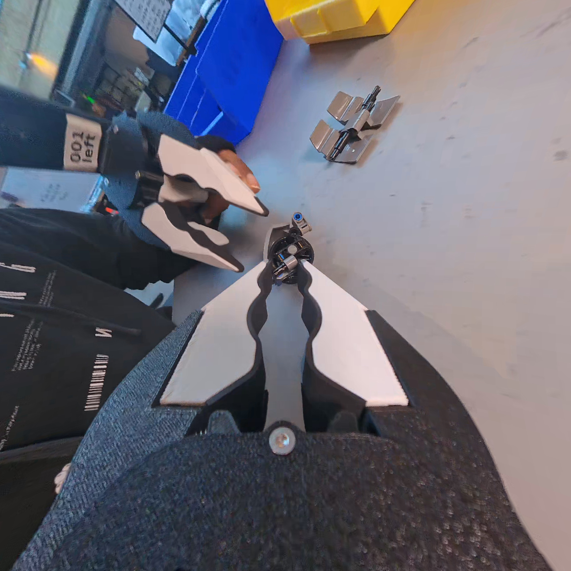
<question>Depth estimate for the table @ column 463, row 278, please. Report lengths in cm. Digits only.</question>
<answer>11.5</answer>
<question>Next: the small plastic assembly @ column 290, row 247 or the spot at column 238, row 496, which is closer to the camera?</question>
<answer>spot at column 238, row 496</answer>
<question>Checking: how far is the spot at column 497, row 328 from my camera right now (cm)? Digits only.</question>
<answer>10.0</answer>
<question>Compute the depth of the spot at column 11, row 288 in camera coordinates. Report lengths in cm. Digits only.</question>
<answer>23.3</answer>
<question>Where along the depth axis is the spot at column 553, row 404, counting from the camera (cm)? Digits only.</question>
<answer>8.3</answer>
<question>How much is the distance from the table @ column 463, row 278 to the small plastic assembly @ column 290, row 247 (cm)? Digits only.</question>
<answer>9.3</answer>
